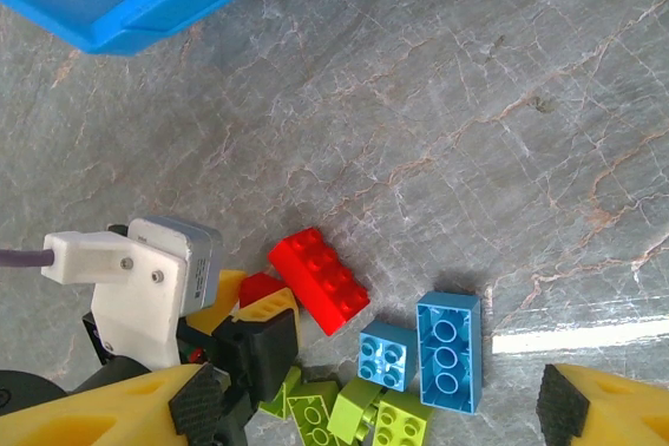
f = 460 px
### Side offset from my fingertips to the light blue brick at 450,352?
Right: 43 millimeters

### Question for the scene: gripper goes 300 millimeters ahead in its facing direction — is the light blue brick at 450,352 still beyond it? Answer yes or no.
No

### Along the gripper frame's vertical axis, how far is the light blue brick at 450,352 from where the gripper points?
Down: 117 millimeters

